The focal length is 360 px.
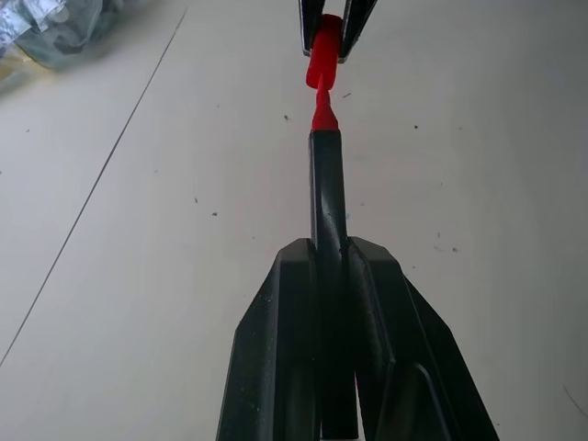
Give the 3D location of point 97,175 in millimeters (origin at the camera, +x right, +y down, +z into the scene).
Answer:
(-148, -35, 272)

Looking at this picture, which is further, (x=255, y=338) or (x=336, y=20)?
(x=336, y=20)

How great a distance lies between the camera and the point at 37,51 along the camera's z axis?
37.0cm

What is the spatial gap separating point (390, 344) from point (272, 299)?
0.022 metres

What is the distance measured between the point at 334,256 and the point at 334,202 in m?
0.014

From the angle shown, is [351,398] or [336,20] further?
[336,20]

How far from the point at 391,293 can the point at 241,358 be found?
0.030 meters

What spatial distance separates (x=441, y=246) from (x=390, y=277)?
0.111m

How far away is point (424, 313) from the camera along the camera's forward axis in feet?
0.219

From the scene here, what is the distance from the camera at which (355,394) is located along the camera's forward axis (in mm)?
74

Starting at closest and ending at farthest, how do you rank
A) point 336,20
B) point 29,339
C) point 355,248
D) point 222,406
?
point 222,406
point 355,248
point 336,20
point 29,339

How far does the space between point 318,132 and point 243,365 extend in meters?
0.064

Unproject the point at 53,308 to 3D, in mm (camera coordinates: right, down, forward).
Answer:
(-146, 53, 218)

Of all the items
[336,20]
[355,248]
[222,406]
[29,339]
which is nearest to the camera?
[222,406]

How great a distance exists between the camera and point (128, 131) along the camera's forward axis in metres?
0.291

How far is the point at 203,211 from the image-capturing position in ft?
0.722

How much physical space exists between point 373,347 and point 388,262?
0.017m

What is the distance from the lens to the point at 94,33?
37.5cm

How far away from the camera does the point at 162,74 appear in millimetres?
318

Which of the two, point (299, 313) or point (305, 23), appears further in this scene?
point (305, 23)

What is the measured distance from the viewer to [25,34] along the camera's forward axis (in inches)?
13.89

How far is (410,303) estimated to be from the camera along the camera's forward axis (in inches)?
2.63

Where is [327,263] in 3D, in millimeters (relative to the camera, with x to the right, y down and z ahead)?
(8, 10, 87)
